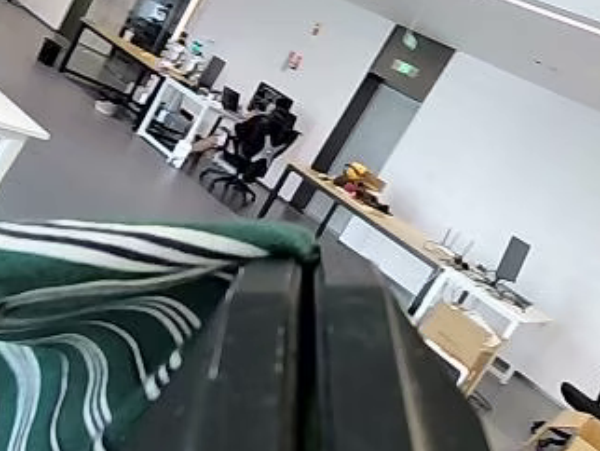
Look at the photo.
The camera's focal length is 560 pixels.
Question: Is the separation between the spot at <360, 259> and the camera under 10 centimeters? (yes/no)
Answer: Yes.

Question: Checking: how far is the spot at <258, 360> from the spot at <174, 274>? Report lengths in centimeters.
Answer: About 2.8 centimeters.

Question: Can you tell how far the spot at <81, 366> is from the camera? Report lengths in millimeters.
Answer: About 101 millimeters.

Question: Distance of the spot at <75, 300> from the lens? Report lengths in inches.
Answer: About 3.6 inches.

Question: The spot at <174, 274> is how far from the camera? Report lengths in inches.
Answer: About 3.5 inches.

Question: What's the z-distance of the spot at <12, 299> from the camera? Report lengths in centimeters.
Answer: About 8.9 centimeters.

